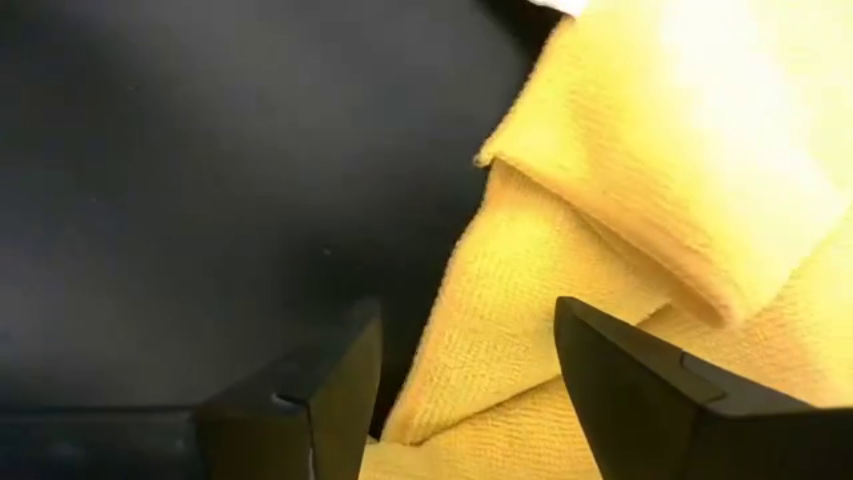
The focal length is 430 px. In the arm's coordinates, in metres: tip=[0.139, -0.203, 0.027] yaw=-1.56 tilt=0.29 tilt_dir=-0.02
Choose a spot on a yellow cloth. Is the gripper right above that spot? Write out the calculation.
Yellow cloth: pixel (664, 212)
Where the gripper would land: (464, 301)
Gap right in the picture ≈ 0.051 m
Gap up in the picture ≈ 0.025 m
Picture right, in the arm's axes = (cos(yaw), sin(yaw)) = (cos(-1.56), sin(-1.56)) = (0.011, -1.000)
Picture up, in the arm's axes = (-sin(yaw), cos(yaw)) = (1.000, 0.011)
Move = gap right * picture right + gap up * picture up = 0.051 * (0.011, -1.000) + 0.025 * (1.000, 0.011) = (0.026, -0.051) m
Goal = tip + move = (0.139, -0.203) + (0.026, -0.051) = (0.165, -0.254) m
Length of the move = sqrt(0.026^2 + (-0.051)^2) = 0.057 m
Lined up (within 0.02 m)? 0.057 >= 0.02, so no
